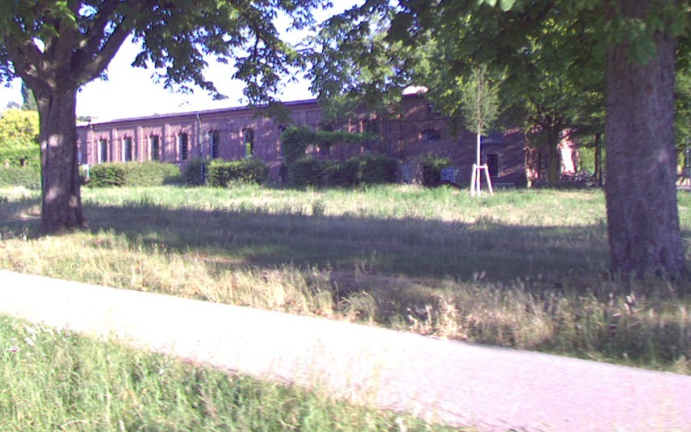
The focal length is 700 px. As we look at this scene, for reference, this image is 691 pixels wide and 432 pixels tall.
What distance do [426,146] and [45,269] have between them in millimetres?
43580

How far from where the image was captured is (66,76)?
485 inches

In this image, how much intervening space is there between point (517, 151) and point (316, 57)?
115 ft

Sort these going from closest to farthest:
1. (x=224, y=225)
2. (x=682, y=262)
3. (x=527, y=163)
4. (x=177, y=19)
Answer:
(x=682, y=262)
(x=177, y=19)
(x=224, y=225)
(x=527, y=163)

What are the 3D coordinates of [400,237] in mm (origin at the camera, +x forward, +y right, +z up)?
(11225, 832, -323)

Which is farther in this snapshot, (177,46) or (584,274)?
(177,46)

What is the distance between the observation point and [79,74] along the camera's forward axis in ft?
39.9

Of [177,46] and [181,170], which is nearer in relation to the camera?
[177,46]

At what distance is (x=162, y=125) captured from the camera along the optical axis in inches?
2637

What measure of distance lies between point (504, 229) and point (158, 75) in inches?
381

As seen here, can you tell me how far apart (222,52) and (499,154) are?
33847 millimetres

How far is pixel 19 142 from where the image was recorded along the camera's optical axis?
75.3 meters

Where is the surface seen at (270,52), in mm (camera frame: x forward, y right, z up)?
(14980, -1646, 3459)

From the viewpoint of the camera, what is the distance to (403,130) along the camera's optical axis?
52.0 metres

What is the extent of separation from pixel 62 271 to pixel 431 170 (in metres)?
35.6

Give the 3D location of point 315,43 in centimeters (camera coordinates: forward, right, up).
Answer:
(1490, -66, 362)

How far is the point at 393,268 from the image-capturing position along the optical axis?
7663 millimetres

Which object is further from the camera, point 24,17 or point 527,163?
point 527,163

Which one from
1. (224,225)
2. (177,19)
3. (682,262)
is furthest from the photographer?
(224,225)

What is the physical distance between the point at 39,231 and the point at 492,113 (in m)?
20.3

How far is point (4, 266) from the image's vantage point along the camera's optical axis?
9.46m

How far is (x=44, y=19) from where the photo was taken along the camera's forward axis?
36.8ft

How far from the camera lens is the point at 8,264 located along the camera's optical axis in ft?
31.4
